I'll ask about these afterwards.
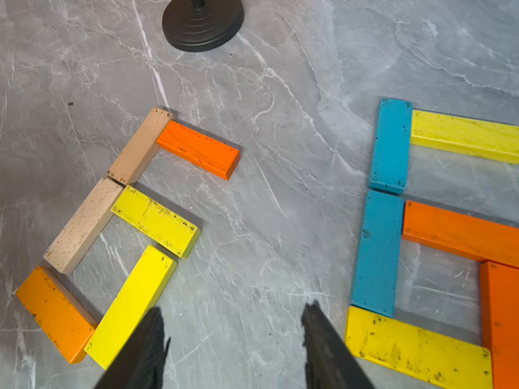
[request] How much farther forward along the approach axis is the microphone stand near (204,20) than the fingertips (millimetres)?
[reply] 376 millimetres
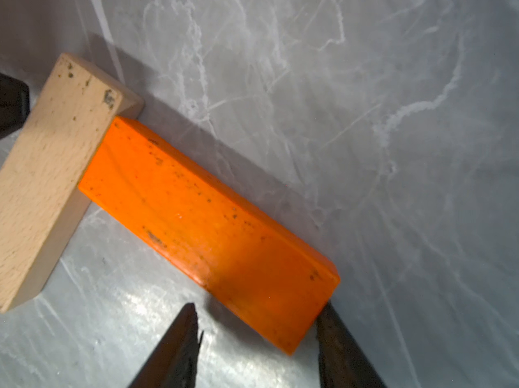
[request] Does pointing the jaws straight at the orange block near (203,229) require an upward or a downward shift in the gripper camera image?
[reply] up
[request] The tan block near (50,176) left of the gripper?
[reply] yes
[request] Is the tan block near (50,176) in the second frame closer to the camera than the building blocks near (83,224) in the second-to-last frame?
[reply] yes
